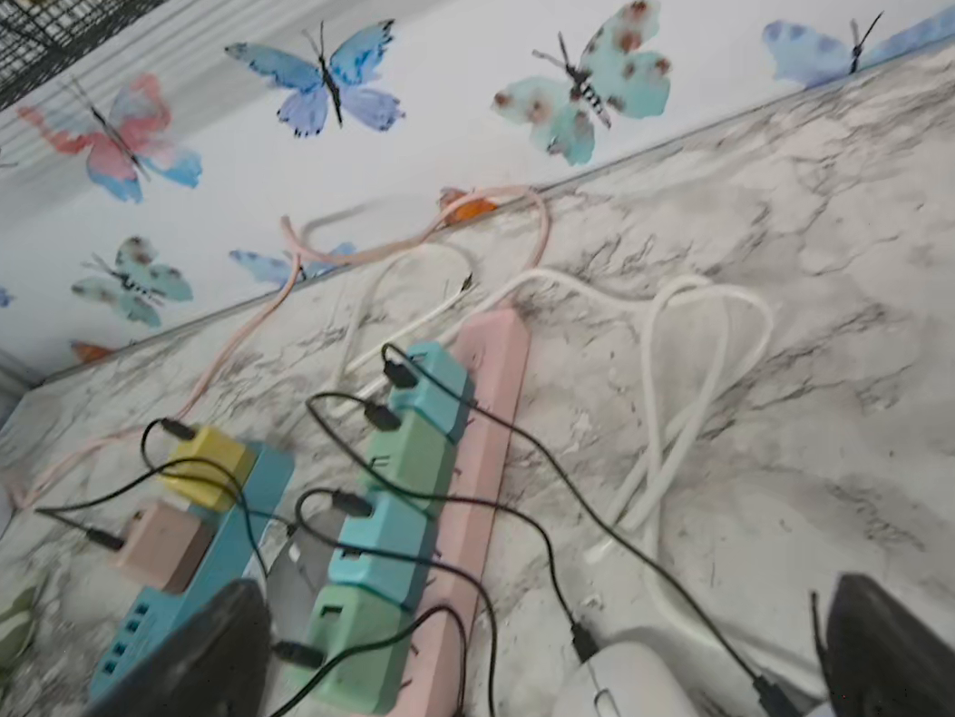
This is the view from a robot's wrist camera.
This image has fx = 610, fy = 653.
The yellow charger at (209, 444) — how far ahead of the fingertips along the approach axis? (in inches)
Estimated 9.7 in.
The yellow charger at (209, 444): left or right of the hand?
It's left for the yellow charger at (209, 444).
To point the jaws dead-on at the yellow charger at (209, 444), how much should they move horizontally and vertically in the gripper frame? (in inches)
Move the gripper 8.4 in to the left and 7.3 in down.
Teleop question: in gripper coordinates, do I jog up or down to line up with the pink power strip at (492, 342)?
Go down.
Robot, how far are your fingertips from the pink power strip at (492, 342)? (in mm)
299 mm.
